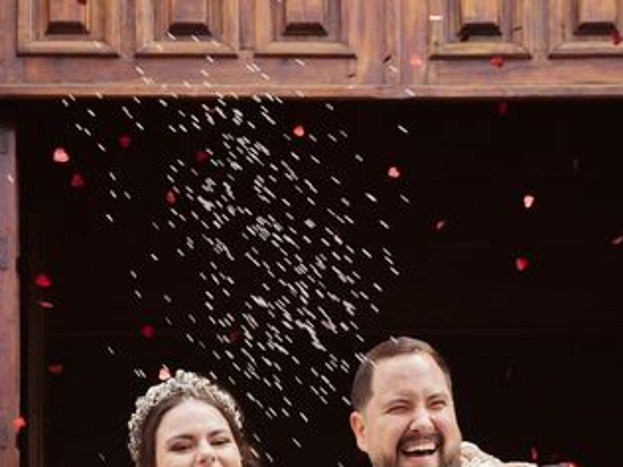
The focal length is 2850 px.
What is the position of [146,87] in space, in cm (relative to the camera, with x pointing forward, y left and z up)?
(900, 52, 46)

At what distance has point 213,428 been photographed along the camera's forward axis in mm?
5947

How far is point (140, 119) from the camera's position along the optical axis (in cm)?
1133

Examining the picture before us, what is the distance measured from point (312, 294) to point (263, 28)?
484 centimetres

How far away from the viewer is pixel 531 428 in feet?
47.7

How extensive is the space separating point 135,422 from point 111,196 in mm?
6510

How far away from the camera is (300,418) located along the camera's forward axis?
48.1 feet

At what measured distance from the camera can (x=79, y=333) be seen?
45.6 feet

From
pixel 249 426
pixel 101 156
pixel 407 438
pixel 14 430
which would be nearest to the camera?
pixel 407 438

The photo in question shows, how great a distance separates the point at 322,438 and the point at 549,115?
3.67 metres

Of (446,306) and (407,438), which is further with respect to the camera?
(446,306)

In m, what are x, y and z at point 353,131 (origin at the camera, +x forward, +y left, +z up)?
(12.07, -0.18, 0.43)

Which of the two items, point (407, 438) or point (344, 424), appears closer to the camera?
point (407, 438)

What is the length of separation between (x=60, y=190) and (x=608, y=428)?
361cm

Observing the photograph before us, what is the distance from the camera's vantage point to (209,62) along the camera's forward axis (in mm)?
9025

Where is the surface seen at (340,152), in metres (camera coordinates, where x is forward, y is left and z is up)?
(12.42, -0.12, 0.35)

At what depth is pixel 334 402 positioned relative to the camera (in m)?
14.7

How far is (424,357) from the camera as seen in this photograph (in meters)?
5.79

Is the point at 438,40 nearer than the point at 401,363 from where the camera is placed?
No

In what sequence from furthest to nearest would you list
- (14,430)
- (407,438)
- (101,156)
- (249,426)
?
(249,426)
(101,156)
(14,430)
(407,438)

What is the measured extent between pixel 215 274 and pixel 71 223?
0.85 m

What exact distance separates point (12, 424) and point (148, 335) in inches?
204

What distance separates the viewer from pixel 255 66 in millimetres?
9023
